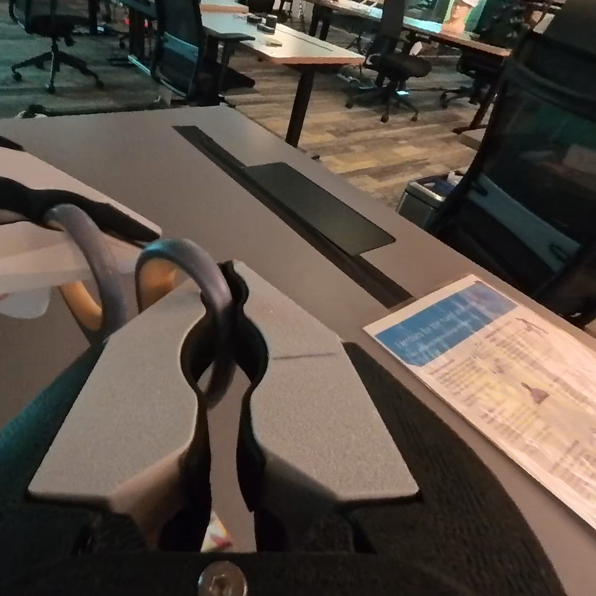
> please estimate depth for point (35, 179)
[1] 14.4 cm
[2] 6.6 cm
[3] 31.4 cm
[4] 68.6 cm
1
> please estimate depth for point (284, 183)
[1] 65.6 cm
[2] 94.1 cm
1
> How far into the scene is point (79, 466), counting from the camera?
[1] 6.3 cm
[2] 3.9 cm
1
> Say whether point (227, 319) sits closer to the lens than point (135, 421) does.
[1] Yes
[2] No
2
